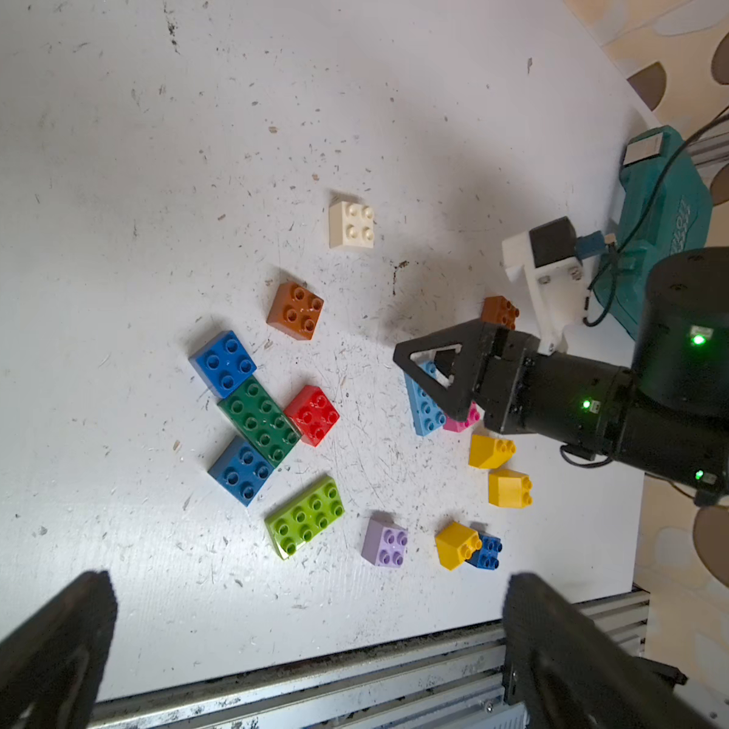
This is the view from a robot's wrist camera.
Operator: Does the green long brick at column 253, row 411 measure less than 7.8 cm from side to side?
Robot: yes
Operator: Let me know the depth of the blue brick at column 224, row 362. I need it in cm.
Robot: 27.0 cm
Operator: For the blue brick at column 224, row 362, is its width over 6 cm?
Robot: no
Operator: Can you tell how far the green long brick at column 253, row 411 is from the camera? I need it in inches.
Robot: 11.4 in
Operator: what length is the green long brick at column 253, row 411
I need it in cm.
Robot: 5.9 cm
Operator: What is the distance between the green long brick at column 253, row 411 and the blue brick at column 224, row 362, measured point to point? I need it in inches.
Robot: 1.6 in
